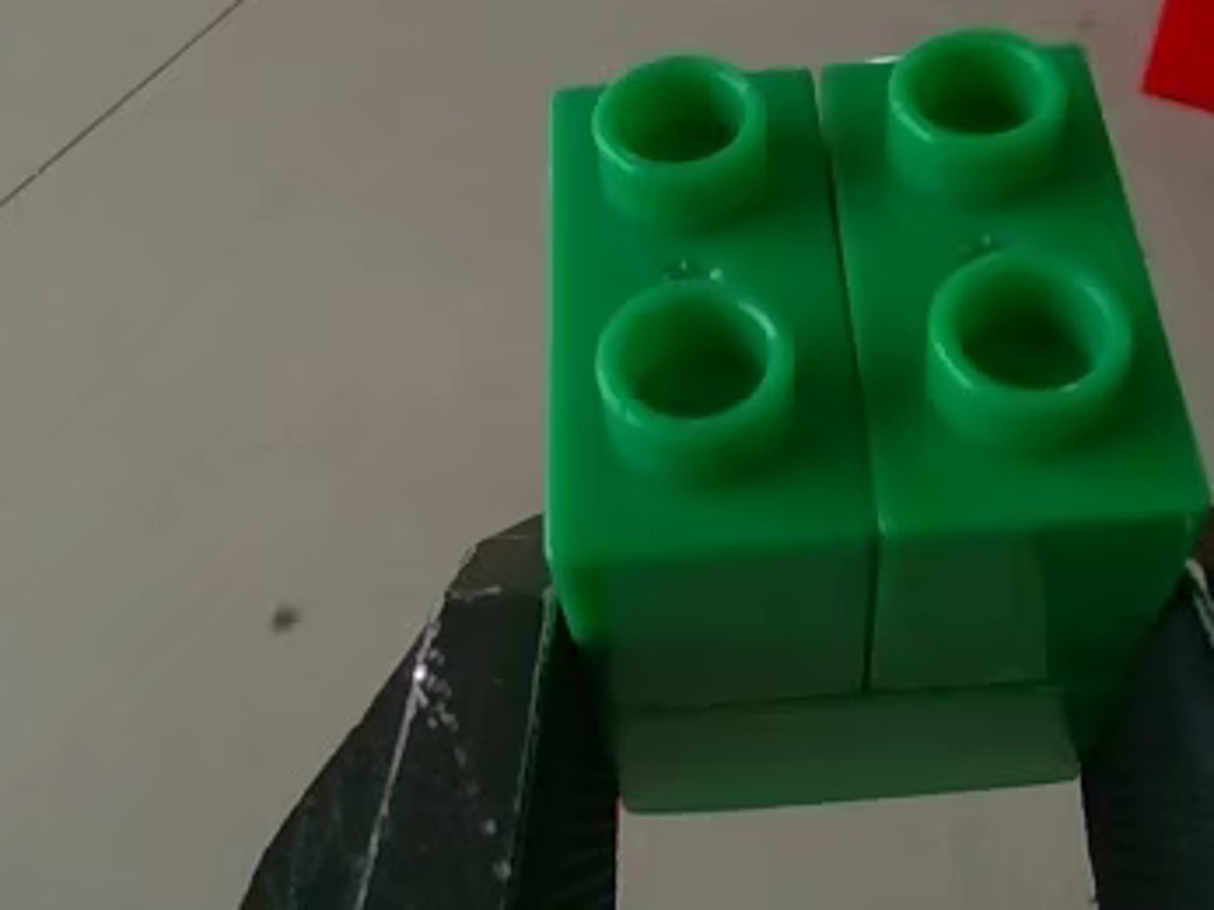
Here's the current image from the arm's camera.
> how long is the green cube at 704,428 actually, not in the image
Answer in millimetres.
It's 38mm long.
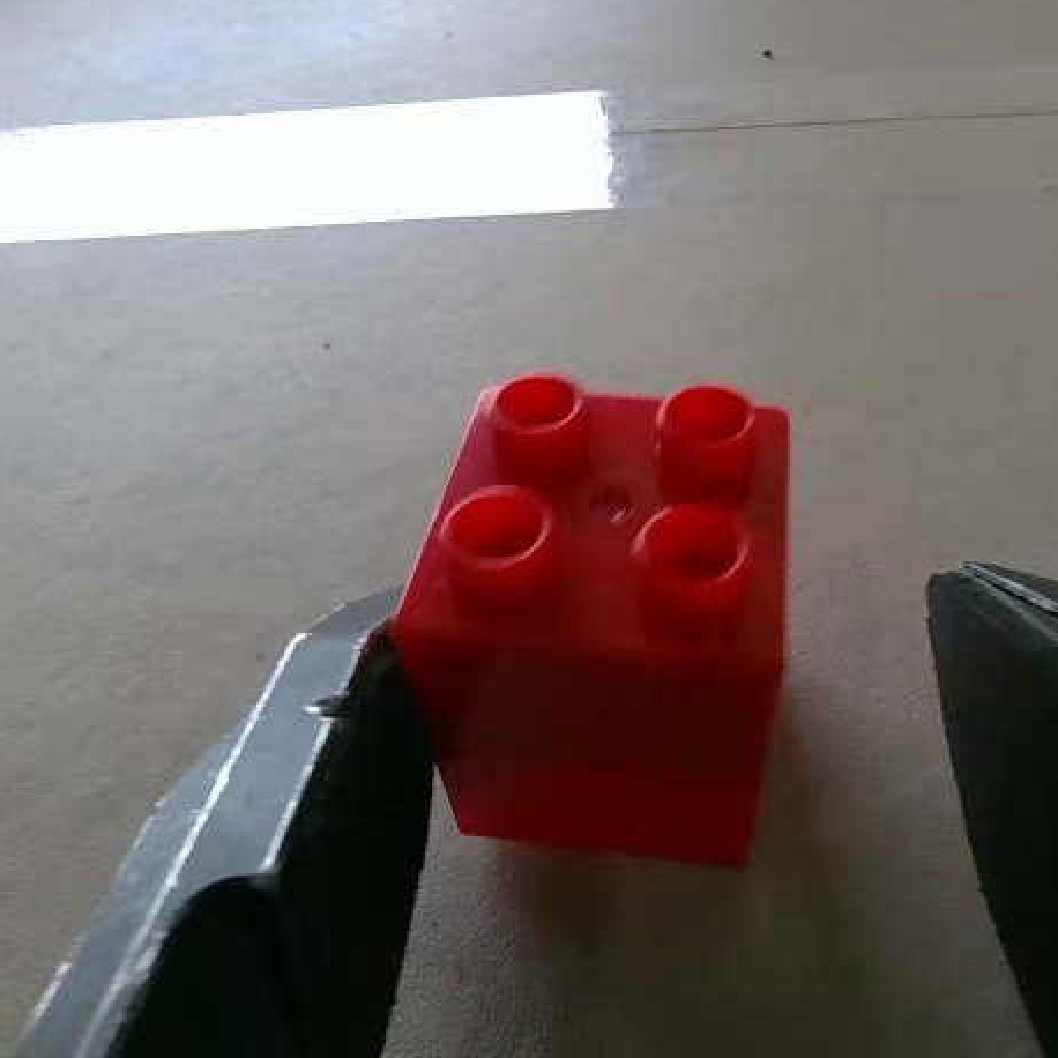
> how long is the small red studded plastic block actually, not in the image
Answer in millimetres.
It's 47mm long.
